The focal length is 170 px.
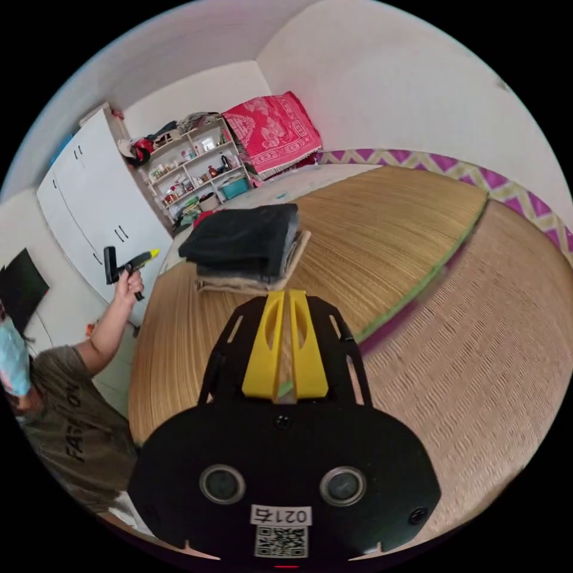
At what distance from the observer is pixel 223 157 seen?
8.089ft

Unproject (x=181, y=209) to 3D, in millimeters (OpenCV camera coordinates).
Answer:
(-2051, -1551, 2659)

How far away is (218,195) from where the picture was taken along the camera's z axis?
285.4 cm

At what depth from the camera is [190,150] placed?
2.15m

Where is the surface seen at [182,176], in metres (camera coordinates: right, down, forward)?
(-1.951, -2.099, 2.369)

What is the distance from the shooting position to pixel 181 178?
7.791 ft

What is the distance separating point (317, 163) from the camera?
2.70 meters

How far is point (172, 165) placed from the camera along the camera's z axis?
7.098 ft

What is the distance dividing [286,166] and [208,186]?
151.4 cm

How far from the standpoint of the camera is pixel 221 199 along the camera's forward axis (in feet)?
9.51

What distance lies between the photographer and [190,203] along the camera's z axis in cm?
270.8

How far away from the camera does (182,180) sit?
240.3cm

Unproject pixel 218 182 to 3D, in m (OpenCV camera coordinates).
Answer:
(-1.343, -2.076, 2.745)
